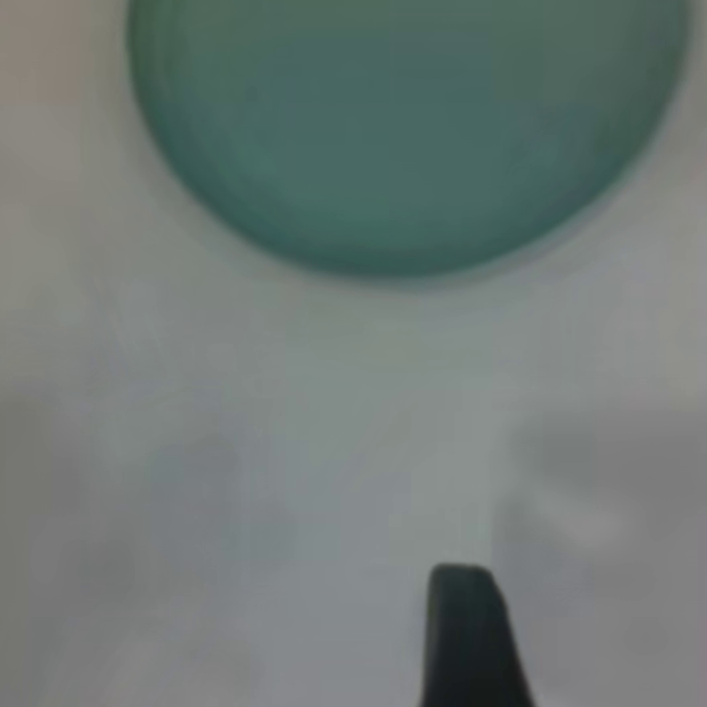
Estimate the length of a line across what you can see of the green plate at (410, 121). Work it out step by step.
Physical span ≈ 18.0 cm
Edges: (153, 138), (649, 138)
Span in pixels = 649 - 153 = 496 px
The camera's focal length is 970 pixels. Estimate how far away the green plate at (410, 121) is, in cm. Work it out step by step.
Depth = focal length * physical span / span in pixels = 970 * 18.0 / 496 = 35.2 cm
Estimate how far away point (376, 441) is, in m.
0.36
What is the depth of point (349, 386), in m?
0.36
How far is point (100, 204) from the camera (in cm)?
38.8
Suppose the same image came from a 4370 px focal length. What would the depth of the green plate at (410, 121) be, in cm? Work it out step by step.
Depth = focal length * physical span / span in pixels = 4370 * 18.0 / 496 = 158.6 cm
